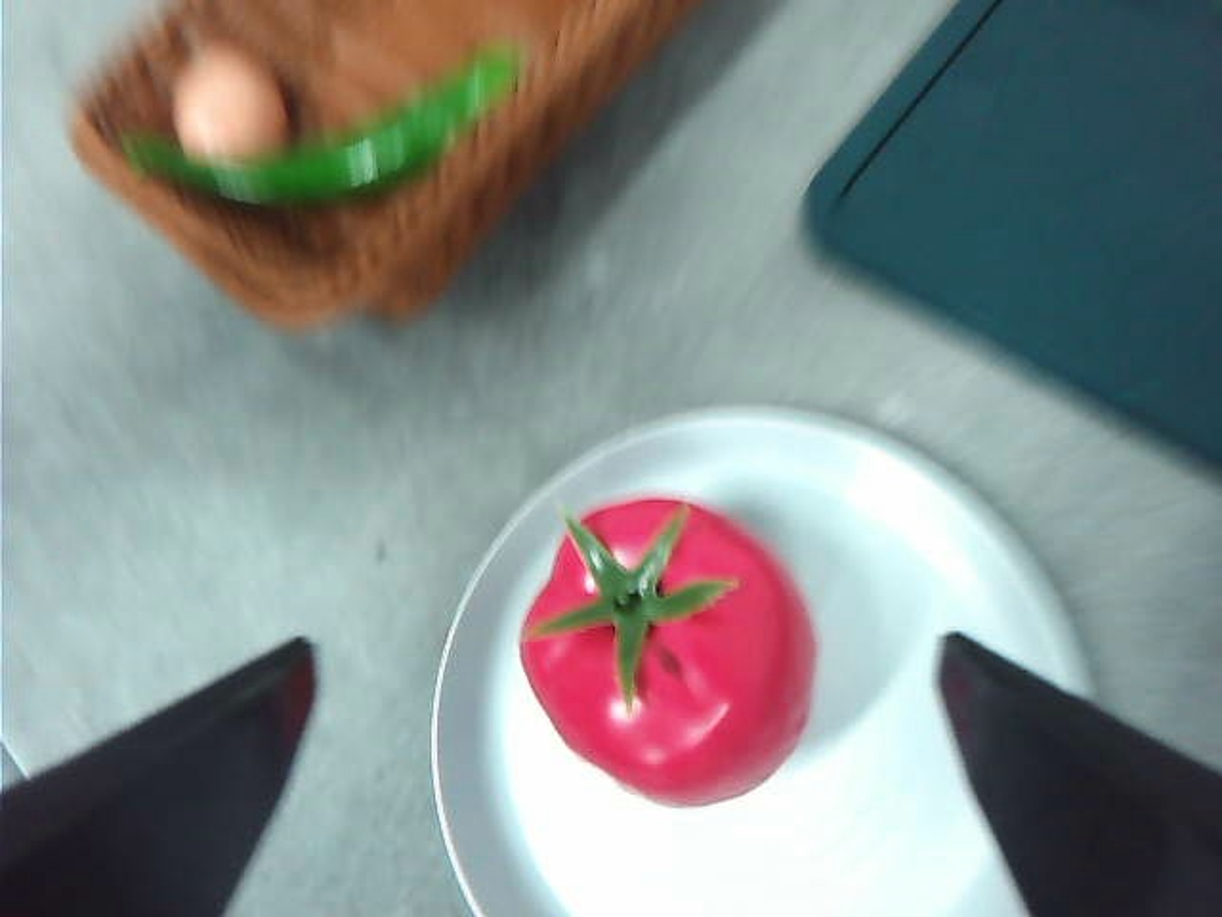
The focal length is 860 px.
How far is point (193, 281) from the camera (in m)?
0.39
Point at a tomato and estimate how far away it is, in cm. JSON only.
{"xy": [669, 635], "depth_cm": 21.3}
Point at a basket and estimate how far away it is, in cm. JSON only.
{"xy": [308, 262], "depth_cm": 34.5}
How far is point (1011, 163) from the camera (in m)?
0.29
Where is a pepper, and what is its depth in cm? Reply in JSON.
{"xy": [409, 138], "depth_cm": 33.2}
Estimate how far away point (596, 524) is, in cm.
23.9
